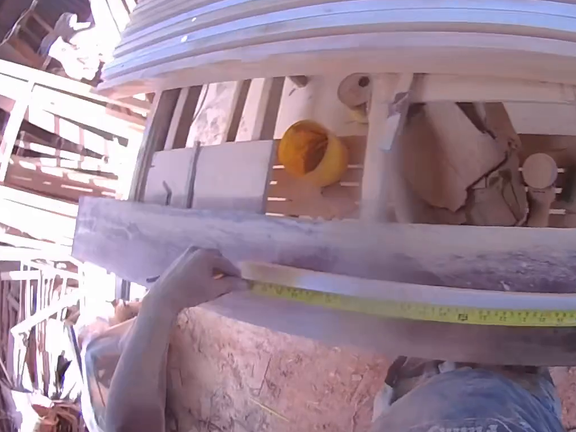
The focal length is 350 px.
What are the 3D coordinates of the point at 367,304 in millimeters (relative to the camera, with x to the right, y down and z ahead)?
(99, 115, 432)

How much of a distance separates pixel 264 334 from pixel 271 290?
1233 mm

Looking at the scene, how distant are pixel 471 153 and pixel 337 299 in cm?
61.1

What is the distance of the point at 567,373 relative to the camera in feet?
2.883

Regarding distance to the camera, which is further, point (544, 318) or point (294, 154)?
point (294, 154)

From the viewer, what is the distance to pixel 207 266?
47.9 centimetres

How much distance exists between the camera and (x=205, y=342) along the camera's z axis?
178.7cm

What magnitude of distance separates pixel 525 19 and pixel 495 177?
1.494 feet

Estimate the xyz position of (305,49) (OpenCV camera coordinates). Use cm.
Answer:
(2.0, -32.5, 63.0)

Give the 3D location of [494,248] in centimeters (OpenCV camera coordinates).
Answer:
(31.5, 5.4, 46.8)

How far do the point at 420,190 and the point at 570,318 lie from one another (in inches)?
24.26

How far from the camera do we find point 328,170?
1.010m

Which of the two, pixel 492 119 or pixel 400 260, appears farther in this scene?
pixel 492 119

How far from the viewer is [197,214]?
0.790 meters

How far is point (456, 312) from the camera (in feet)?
1.226

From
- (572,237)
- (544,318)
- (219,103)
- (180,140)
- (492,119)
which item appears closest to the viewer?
(544,318)

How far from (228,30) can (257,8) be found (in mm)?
91

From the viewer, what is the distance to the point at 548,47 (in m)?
0.440

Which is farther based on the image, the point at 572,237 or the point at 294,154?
the point at 294,154

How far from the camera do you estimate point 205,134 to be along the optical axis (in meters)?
2.064

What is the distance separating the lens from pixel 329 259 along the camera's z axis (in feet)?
2.006

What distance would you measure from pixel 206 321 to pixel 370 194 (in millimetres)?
1431

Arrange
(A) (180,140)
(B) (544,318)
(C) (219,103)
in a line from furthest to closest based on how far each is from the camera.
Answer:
1. (C) (219,103)
2. (A) (180,140)
3. (B) (544,318)
